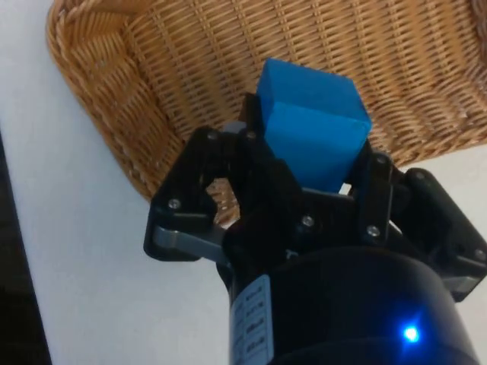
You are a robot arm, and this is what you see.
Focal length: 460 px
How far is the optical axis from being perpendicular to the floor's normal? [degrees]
about 60°

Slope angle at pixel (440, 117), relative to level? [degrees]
about 67°

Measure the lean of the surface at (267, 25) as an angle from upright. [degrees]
about 89°

